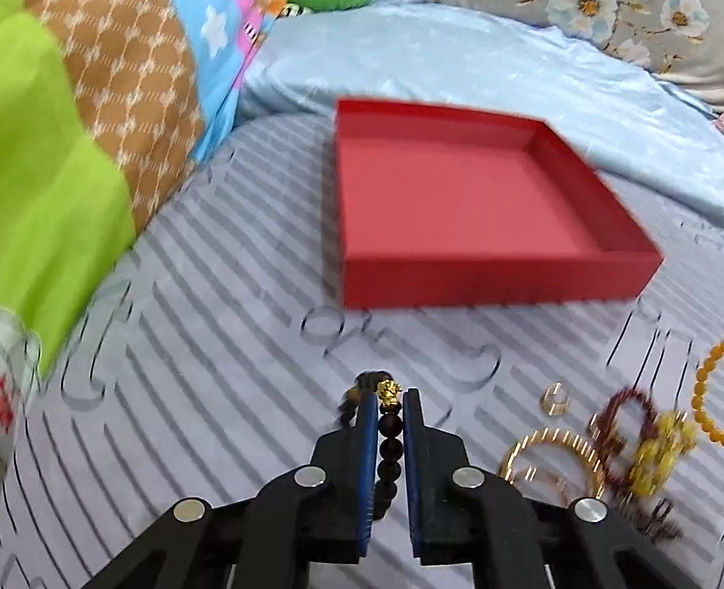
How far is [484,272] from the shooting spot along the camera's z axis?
23.2cm

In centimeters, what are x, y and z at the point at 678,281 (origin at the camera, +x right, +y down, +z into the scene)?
(30.9, -1.3, 29.6)

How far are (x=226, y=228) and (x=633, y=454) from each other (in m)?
0.330

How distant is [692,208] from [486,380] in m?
0.474

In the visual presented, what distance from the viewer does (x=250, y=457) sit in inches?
7.23

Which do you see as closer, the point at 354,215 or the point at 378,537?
the point at 378,537

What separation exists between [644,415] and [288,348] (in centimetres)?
23.7

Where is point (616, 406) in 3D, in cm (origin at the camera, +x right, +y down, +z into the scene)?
(16.1, 7.2, 20.7)

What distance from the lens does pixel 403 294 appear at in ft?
0.801

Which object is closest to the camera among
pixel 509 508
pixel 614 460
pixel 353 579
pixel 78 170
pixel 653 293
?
pixel 509 508

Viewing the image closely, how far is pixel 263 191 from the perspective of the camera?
33.0 centimetres

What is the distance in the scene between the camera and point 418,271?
9.04 inches

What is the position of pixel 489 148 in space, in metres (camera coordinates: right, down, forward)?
(0.144, -0.169, 0.415)

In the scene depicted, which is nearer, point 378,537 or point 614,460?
point 378,537

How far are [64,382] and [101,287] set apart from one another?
0.080m

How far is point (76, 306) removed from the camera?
0.744ft

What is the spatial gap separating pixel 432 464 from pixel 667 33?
4.589 ft

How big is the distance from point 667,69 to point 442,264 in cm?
131.4

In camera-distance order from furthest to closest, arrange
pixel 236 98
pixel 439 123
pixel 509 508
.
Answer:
pixel 236 98 > pixel 439 123 > pixel 509 508

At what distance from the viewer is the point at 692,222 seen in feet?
1.261

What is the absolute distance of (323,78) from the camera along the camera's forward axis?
1.430 ft

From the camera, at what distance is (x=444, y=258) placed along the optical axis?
0.222 meters

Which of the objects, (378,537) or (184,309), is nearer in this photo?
(378,537)
